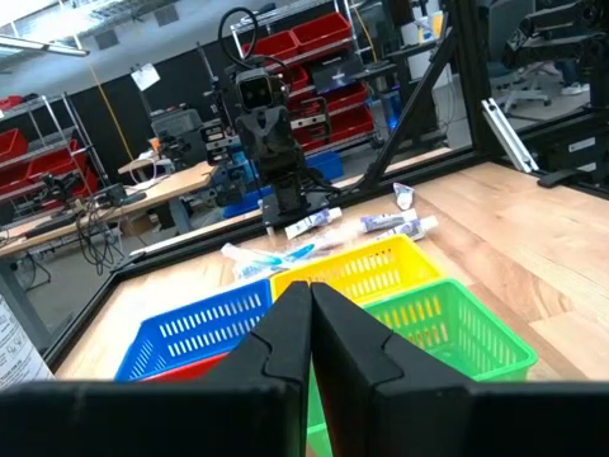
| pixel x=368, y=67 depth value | 12.6 ft |
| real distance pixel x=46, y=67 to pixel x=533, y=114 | 15.5 ft |
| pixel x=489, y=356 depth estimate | 0.9 ft |
